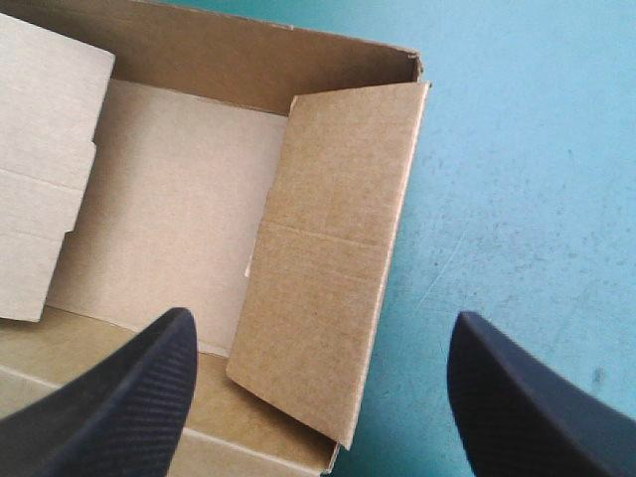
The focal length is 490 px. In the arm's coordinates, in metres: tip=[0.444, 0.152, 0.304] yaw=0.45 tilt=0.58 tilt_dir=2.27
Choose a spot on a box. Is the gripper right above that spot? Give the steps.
Box: at (243, 198)
Where the gripper would land: (354, 332)
Offset right in the image: about -0.089 m
Offset up in the image: about 0.091 m
Image right, in the arm's axes = (cos(yaw), sin(yaw)) = (cos(0.45), sin(0.45)) = (0.900, 0.435)
Image up, in the arm's axes = (-sin(yaw), cos(yaw)) = (-0.435, 0.900)
Move = offset right * image right + offset up * image up = -0.089 * (0.900, 0.435) + 0.091 * (-0.435, 0.900) = (-0.120, 0.043) m
New position = tip + move = (0.444, 0.152) + (-0.120, 0.043) = (0.324, 0.195) m
Distance to move = sqrt((-0.120)^2 + 0.043^2) = 0.127 m
Lined up (within 0.02 m)? 0.127 >= 0.02, so no
